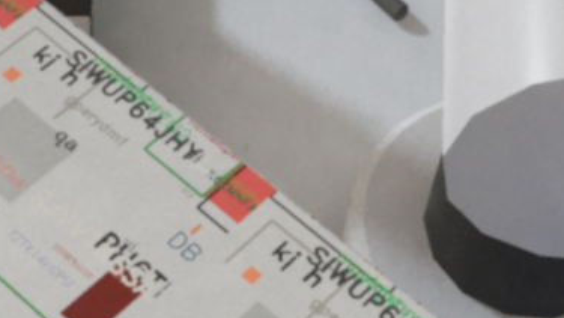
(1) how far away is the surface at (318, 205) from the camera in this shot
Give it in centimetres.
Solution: 54.6 centimeters or so.
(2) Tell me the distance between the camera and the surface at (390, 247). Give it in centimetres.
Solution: Looks like 49.8 centimeters.
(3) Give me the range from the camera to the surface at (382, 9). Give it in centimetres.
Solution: 59.2 centimeters or so.
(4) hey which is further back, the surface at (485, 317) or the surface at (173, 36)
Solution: The surface at (173, 36) is further away.
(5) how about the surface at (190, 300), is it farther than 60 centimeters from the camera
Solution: no
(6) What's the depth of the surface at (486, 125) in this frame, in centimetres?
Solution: Roughly 38.9 centimeters.
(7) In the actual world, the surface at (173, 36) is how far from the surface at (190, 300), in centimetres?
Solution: Roughly 29.9 centimeters in a straight line.
